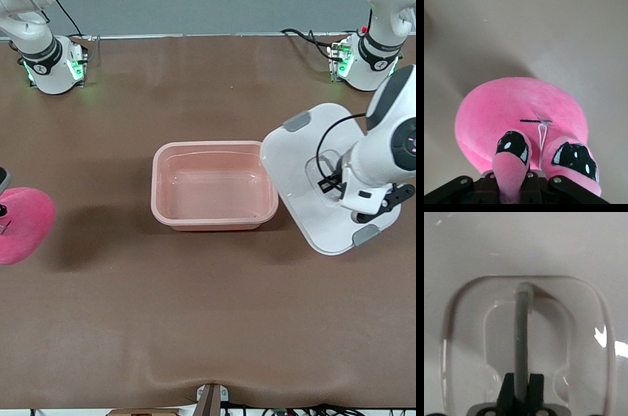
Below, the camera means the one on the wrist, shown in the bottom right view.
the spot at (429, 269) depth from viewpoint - 0.16 m.
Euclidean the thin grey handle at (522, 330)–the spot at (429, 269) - 0.06 m.
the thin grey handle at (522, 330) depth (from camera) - 0.15 m.
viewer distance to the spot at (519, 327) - 0.15 m.
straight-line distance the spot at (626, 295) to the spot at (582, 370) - 0.05 m.
